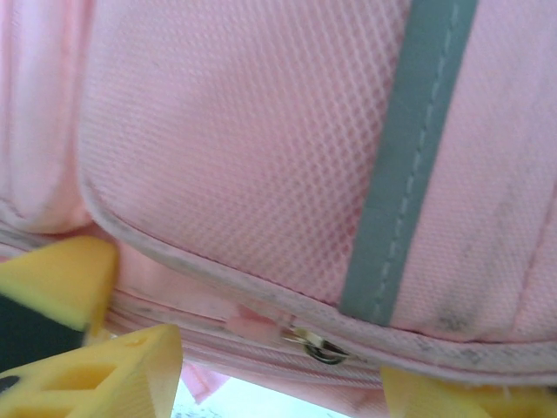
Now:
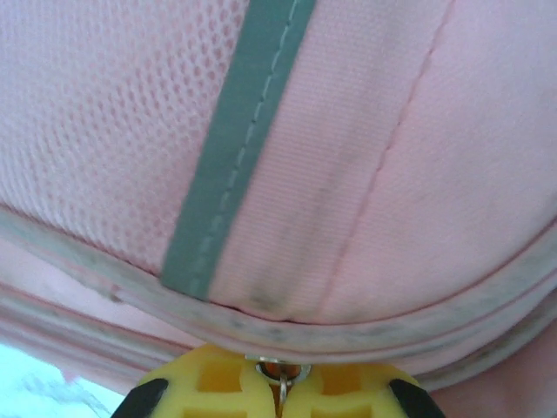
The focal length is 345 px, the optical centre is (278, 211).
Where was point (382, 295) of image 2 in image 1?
out of view
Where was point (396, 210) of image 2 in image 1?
out of view
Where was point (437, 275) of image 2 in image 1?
out of view
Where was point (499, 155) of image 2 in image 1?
out of view
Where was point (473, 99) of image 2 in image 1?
out of view
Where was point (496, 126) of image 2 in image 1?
out of view
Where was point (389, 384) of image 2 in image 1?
on the gripper
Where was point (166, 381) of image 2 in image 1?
on the gripper
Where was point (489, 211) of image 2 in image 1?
out of view
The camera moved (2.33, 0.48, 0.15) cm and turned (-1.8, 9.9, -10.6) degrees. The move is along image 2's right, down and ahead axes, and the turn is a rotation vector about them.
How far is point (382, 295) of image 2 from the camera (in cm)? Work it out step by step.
Match in image 1: out of view, so can't triangulate
Depth by eye ~ 6.6 cm
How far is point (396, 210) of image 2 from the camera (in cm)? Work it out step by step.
Match in image 1: out of view, so can't triangulate
Depth by eye ~ 6.5 cm
